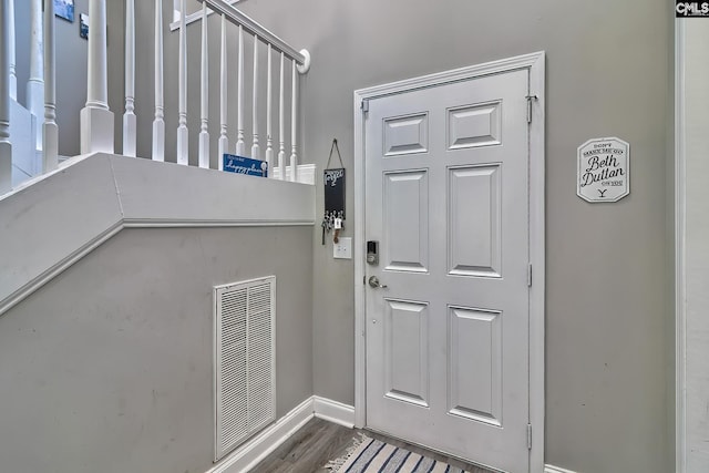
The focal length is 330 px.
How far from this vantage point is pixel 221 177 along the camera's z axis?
5.27ft

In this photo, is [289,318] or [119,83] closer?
[289,318]

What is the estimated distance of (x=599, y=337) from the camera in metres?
1.52

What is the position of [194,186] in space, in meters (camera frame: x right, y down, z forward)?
(-0.71, -0.22, 1.48)

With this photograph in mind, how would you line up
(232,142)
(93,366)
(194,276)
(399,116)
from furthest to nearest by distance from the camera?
(232,142) > (399,116) > (194,276) > (93,366)

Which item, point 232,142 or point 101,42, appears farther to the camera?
point 232,142

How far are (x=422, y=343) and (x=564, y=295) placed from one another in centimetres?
77

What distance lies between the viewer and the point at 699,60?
3.62 ft

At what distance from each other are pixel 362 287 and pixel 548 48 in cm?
158

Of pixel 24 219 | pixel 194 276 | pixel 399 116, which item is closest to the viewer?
pixel 24 219

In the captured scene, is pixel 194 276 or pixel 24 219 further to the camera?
pixel 194 276

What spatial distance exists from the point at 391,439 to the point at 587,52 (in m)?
2.27

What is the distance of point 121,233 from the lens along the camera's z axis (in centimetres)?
123

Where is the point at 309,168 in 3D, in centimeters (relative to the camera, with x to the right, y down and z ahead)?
(-30, -46, 225)

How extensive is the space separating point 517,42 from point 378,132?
2.72ft

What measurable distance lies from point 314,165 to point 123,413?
5.34ft

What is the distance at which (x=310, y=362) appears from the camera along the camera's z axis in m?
2.26

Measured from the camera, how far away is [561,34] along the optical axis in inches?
61.6

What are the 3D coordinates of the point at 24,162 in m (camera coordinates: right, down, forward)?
(-1.53, -0.35, 1.54)

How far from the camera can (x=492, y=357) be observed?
1.73 m

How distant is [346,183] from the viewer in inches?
84.0

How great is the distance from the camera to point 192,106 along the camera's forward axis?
288cm

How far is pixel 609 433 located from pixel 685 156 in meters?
1.23
